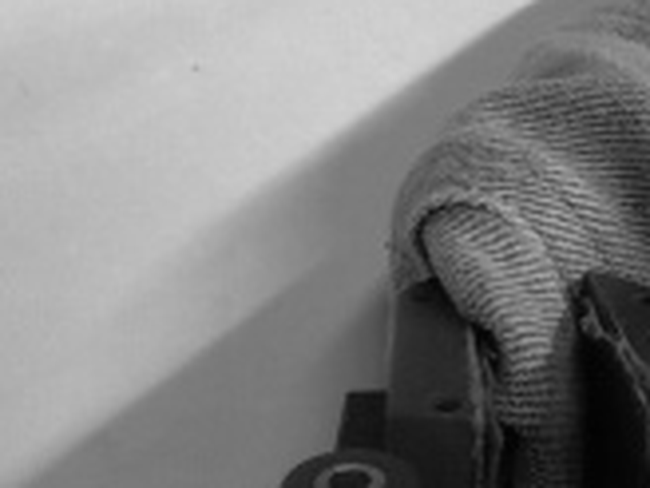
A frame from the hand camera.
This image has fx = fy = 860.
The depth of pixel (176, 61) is 14.2 centimeters.
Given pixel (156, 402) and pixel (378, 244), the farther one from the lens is pixel (378, 244).
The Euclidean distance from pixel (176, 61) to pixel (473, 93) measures 5.8 centimeters.
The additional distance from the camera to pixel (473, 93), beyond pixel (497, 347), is 7.8 centimeters.
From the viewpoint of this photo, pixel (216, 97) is 14.2 centimeters away.
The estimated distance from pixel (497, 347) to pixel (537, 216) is 1.6 centimeters.
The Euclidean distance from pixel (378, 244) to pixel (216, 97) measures 3.5 centimeters.
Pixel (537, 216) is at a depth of 9.6 centimeters.
